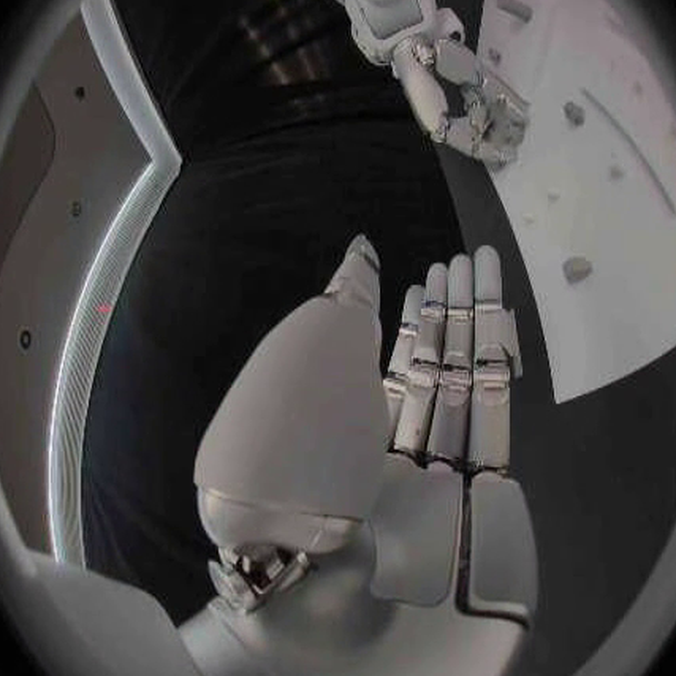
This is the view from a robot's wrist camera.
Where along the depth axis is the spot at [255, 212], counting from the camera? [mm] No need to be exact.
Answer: 928 mm
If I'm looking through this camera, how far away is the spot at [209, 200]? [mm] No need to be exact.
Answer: 1012 mm
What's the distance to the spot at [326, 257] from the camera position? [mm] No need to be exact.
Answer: 808 mm
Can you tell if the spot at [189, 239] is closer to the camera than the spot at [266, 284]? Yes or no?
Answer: no
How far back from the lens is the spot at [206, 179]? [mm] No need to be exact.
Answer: 1094 mm
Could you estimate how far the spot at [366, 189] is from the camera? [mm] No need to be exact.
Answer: 936 mm
